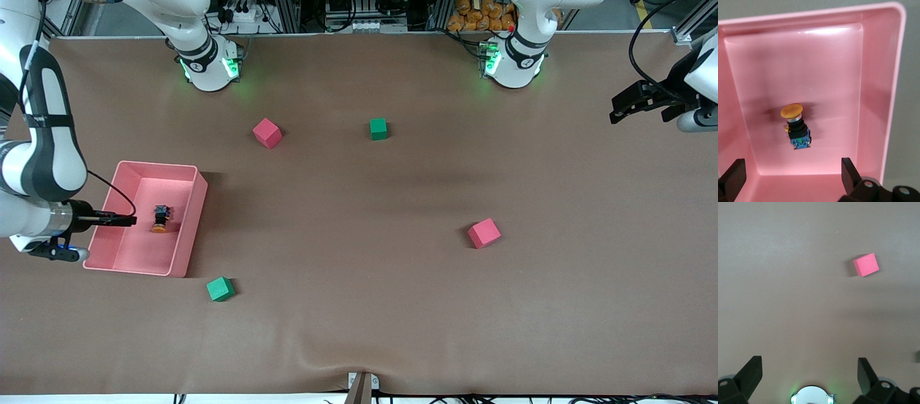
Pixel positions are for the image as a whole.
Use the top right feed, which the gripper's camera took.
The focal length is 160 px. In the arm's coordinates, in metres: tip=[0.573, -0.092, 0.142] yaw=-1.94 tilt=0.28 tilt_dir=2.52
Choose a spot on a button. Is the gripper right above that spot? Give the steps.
Button: pixel (795, 126)
Where the gripper would land: (803, 106)
Error right in the picture ~ -0.012 m
Error up in the picture ~ -0.032 m
Picture right, in the arm's axes = (cos(yaw), sin(yaw)) = (cos(-1.94), sin(-1.94)) = (-0.361, -0.933)
Picture up, in the arm's axes = (-sin(yaw), cos(yaw)) = (0.933, -0.361)
Move = error right * picture right + error up * picture up = -0.012 * (-0.361, -0.933) + (-0.032) * (0.933, -0.361) = (-0.026, 0.023) m
Target = tip + move = (0.573, -0.092) + (-0.026, 0.023) = (0.547, -0.069) m
Distance to move = sqrt((-0.026)**2 + 0.023**2) = 0.035 m
Lined up (within 0.02 m)? 0.035 >= 0.02, so no
